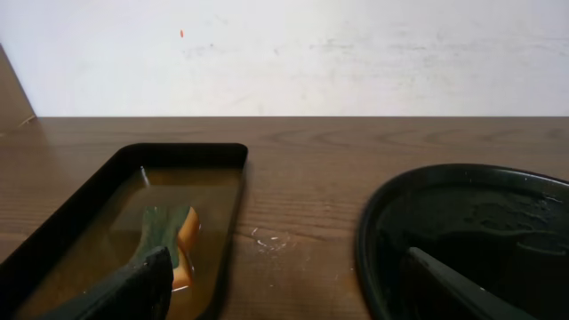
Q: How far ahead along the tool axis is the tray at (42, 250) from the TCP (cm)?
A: 13.8 cm
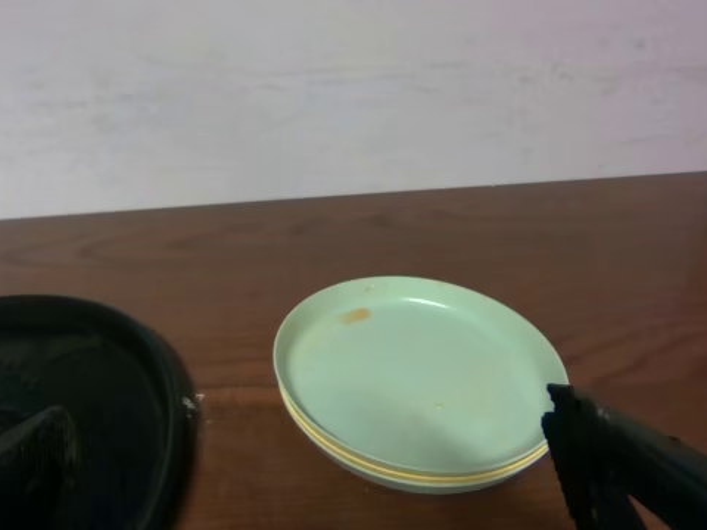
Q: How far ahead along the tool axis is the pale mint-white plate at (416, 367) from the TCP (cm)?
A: 20.4 cm
